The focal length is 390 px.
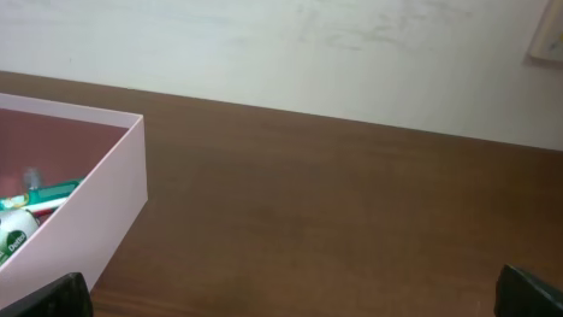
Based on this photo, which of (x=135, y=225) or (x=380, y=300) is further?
(x=135, y=225)

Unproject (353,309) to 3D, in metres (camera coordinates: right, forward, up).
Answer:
(0.056, 0.309, -0.118)

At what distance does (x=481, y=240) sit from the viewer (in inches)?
16.02

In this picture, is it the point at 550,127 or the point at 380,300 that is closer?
the point at 380,300

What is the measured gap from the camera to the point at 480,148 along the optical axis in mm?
605

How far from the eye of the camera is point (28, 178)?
0.37 m

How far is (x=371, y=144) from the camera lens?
566 mm

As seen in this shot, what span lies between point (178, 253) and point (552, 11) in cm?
56.9

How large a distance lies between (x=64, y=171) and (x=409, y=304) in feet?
1.11

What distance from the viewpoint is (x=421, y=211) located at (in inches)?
17.25

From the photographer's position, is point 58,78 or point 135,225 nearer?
point 135,225

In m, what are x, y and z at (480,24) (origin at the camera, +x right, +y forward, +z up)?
(0.282, 0.548, 0.189)

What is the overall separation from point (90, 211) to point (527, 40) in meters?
0.60

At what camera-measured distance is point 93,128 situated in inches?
13.69

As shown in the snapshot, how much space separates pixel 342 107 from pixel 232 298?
396 millimetres

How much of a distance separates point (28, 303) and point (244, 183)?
14.31 inches

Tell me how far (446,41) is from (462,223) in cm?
27.8

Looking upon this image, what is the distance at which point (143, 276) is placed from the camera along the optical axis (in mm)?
309

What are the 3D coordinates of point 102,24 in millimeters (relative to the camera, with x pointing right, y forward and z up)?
(-268, 576, 200)

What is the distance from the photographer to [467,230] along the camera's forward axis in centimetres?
41.8

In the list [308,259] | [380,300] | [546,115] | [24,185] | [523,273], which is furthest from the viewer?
[546,115]

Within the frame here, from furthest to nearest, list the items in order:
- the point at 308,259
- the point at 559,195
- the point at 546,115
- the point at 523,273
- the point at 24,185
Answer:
the point at 546,115 > the point at 559,195 > the point at 24,185 > the point at 308,259 > the point at 523,273

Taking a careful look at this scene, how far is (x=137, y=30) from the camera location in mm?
578
